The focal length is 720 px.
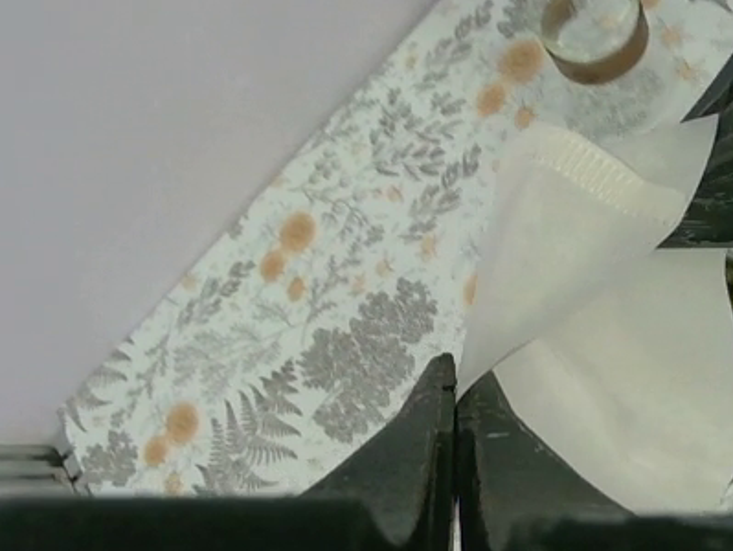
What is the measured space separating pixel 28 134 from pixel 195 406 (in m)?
0.286

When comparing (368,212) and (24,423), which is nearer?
(368,212)

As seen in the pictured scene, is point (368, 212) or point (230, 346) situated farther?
point (230, 346)

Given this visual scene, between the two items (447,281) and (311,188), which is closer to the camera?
(447,281)

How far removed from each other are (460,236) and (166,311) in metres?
0.331

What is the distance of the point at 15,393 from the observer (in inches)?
29.85

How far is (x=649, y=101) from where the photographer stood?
1.794ft

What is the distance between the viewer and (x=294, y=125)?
0.705 metres

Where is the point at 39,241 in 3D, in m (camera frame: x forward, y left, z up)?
(0.645, 0.271, 0.028)

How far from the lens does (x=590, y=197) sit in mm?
131

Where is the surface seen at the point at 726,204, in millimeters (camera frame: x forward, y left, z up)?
(139, -73, 15)

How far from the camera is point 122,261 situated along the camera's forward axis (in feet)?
2.329

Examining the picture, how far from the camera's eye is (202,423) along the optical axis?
709 millimetres

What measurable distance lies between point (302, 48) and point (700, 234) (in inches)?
21.50

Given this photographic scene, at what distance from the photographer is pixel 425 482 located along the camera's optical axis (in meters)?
0.083

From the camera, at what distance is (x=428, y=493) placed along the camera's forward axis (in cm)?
8.0

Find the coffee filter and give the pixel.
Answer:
(603, 331)

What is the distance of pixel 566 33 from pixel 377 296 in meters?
0.274
